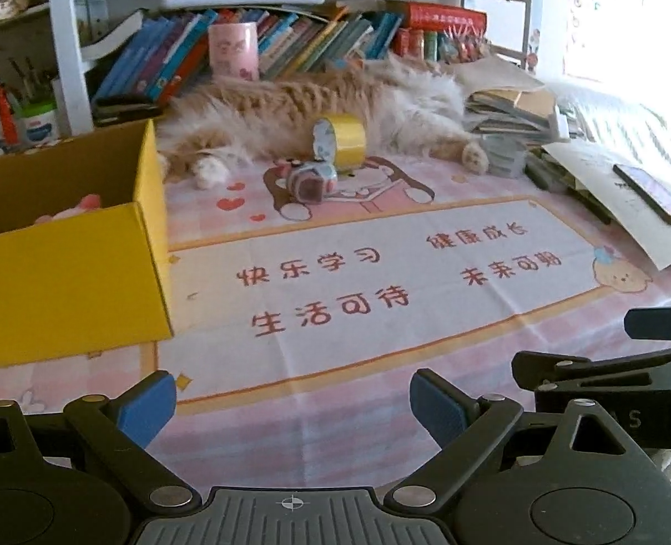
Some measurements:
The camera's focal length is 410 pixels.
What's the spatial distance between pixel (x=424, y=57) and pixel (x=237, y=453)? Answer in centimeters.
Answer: 89.1
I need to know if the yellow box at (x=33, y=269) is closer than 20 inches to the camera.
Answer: yes
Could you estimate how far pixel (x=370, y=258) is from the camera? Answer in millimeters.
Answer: 396
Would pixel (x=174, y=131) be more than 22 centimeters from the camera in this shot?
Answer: yes
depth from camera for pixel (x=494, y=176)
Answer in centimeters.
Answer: 58.4
